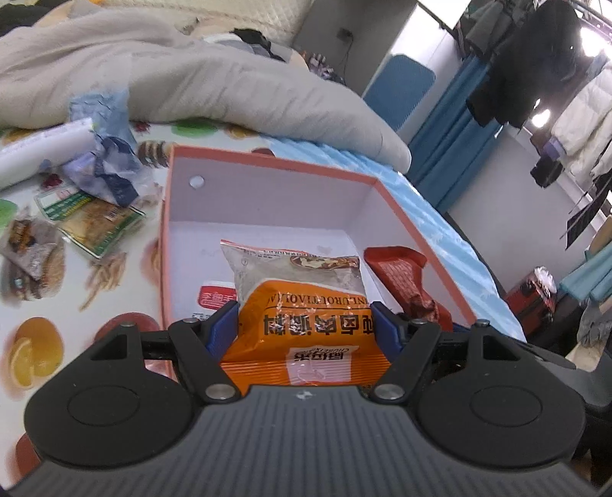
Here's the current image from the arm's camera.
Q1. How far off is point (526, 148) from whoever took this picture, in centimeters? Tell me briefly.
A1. From the viewpoint of this photo, point (526, 148) is 150.8cm away.

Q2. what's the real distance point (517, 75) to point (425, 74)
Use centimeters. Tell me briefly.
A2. Point (517, 75) and point (425, 74) sit about 60.2cm from each other.

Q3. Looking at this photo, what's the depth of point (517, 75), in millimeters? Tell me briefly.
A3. Point (517, 75) has a depth from the camera of 812mm.

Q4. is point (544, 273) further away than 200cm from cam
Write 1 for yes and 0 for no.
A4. 0

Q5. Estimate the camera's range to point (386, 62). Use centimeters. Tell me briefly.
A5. In camera coordinates, point (386, 62) has a depth of 149.9cm.

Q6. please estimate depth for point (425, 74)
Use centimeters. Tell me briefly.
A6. In this image, the depth of point (425, 74) is roughly 131.9cm.

